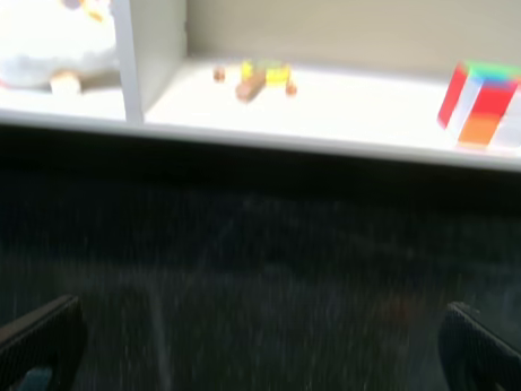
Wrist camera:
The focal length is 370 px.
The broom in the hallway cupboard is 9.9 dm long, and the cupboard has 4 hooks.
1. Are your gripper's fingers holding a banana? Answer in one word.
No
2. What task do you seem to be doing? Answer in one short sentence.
You seem to be approaching a white shelf with small objects on it, perhaps to pick one up, though the exact task isn't clear.
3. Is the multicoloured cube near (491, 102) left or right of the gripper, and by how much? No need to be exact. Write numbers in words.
seventeen centimetres to the right
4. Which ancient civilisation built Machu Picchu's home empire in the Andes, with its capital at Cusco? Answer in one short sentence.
The Inca built that empire, with Cusco as its capital.
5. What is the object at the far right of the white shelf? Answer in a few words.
A multicoloured puzzle cube
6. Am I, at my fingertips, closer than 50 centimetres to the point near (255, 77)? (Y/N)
Y
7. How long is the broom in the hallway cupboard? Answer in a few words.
9.9 dm
